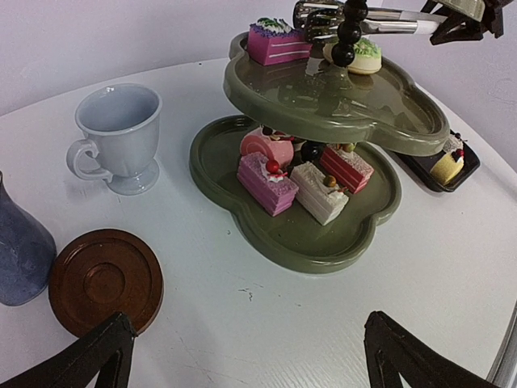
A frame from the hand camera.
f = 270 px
Input: If the arm is centered on the magenta cake at column 278, row 42 and needs to be centered on the pale mug at column 121, row 133, does it move left or right in the camera view?
Output: left
Input: Between the green-topped cake at column 361, row 55 and the dark blue mug at column 20, row 242, which would max() with key set to pixel x return, the dark blue mug at column 20, row 242 or the green-topped cake at column 361, row 55?
Output: the green-topped cake
Input: Swinging the camera right or left would put the pale mug at column 121, row 133 closer to the centre of view. Which is it?
Output: left
Input: If the dark blue mug at column 20, row 242 tows the magenta cake at column 278, row 42 behind it, which way is the pair heading in the image, right or left?
Output: left
Input: If this photo were flipped upside down, would the dark blue mug at column 20, row 242 appear below the pale mug at column 121, row 133?
Output: no
